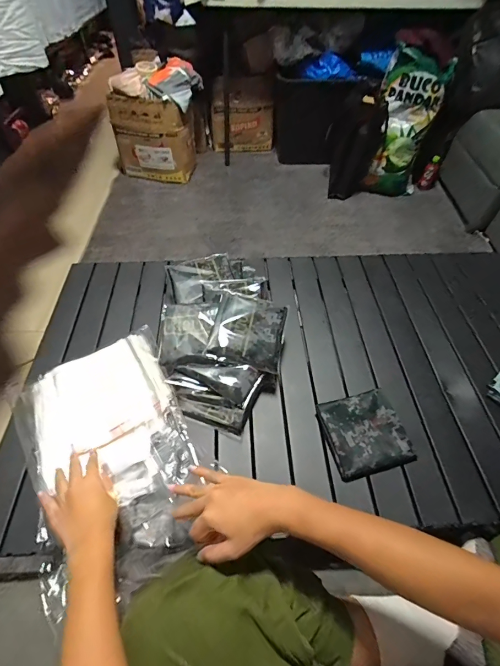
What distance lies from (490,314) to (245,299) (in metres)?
0.538

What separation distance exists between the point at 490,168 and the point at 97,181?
6.447 feet

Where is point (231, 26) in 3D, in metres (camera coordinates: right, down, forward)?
(-0.087, -1.445, 1.618)

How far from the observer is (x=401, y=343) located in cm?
69.5

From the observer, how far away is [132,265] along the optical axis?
2.654 ft

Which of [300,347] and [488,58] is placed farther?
[488,58]

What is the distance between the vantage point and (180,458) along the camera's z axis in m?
0.537

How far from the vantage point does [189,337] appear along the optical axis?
2.002ft

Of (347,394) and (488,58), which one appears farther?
(488,58)

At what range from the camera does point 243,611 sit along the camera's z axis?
1.201ft

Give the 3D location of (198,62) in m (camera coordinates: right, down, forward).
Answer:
(-0.268, -1.406, 1.784)

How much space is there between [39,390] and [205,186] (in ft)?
4.930

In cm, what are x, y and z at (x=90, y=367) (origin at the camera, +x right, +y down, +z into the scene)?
(-29.3, 6.3, 63.0)

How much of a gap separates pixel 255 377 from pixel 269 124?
6.436 ft

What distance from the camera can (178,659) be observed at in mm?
331

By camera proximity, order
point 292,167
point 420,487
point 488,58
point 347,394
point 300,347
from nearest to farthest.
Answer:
point 420,487, point 347,394, point 300,347, point 488,58, point 292,167

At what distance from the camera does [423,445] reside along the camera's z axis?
21.78 inches

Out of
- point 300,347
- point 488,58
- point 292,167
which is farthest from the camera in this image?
point 292,167

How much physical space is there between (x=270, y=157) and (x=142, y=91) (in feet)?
2.876

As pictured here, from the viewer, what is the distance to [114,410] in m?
0.572

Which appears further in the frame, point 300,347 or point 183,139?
point 183,139

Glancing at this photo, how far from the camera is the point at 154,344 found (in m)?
0.663

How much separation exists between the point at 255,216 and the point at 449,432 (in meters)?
1.364
